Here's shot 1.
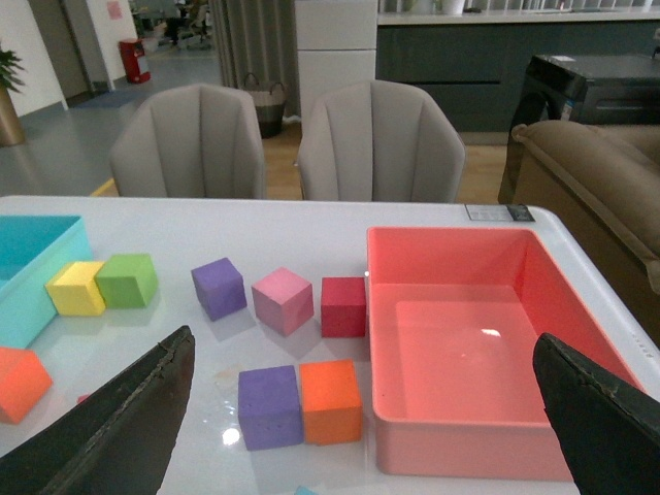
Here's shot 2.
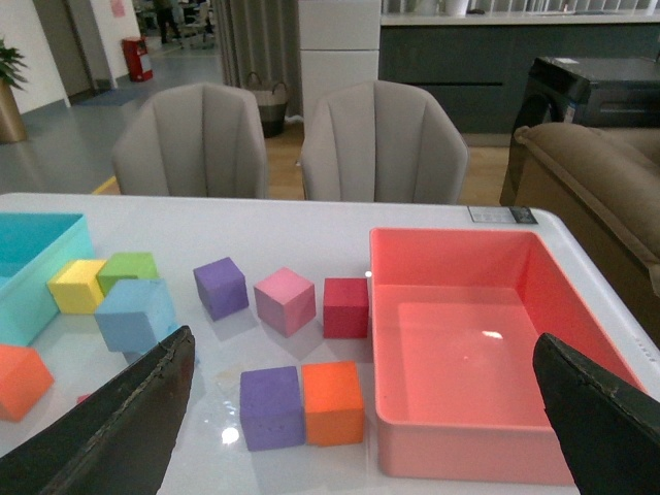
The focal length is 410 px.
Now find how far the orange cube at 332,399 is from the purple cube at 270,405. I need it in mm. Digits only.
62
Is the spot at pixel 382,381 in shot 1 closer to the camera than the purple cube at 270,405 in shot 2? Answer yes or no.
no
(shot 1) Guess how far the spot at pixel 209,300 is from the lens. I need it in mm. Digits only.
576
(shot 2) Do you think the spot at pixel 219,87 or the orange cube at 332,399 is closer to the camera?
orange cube at 332,399
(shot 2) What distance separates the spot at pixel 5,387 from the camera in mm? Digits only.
439
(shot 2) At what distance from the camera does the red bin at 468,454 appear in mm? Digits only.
370
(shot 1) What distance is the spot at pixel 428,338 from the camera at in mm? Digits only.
561
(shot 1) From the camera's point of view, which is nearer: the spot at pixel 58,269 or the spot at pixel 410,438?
spot at pixel 410,438
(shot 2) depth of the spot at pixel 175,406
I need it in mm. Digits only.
89
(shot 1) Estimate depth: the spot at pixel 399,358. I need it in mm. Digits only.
532
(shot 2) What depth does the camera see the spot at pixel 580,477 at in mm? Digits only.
84
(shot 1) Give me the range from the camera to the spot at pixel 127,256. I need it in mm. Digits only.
630
